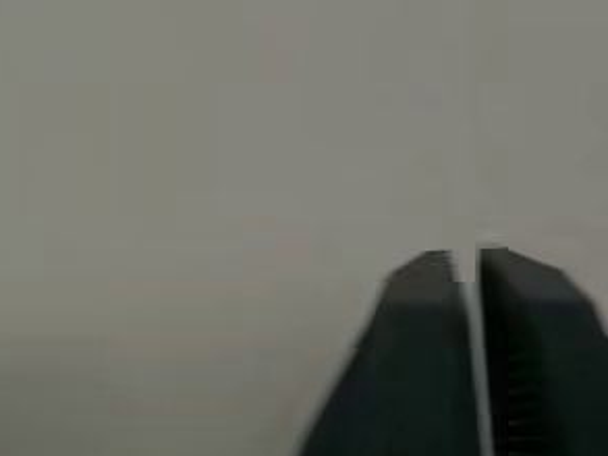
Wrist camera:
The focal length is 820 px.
Operator: I want the one farther from the camera, pixel (528, 264) or pixel (586, 417). Answer in a sentence.
Robot: Pixel (528, 264), it's more distant.
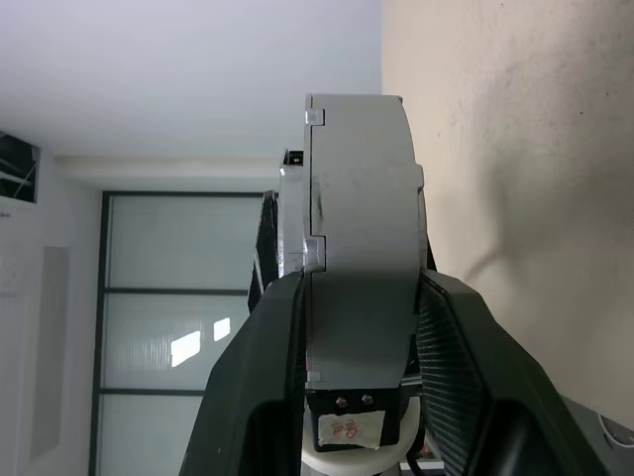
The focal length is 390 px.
Operator: I want the one farther from the camera, pixel (310, 187) or pixel (605, 136). Answer in a sentence.
Robot: Pixel (605, 136), it's more distant.
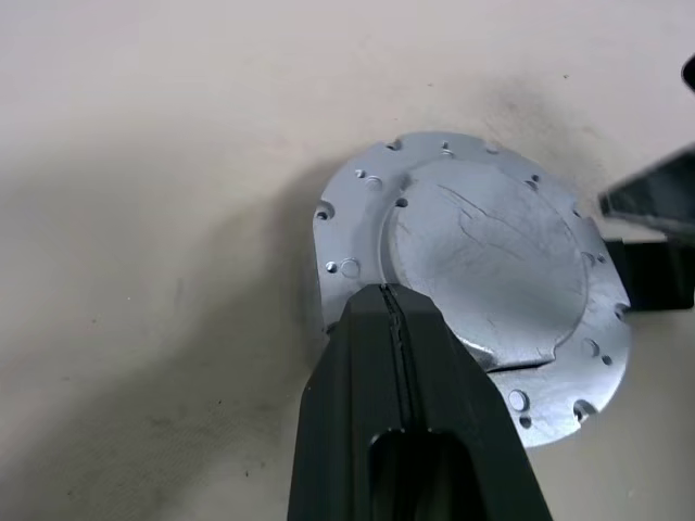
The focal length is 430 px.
Operator: I want the one farther from the camera, pixel (533, 301) or pixel (204, 170). Answer in a sentence.
Robot: Pixel (204, 170), it's more distant.
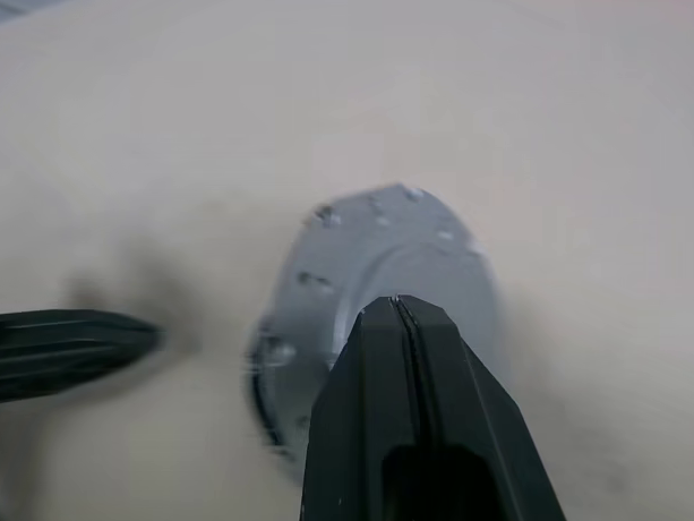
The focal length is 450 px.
Operator: I want the one farther from the camera, pixel (494, 418) or pixel (313, 361). Answer in a sentence.
Robot: Pixel (313, 361), it's more distant.
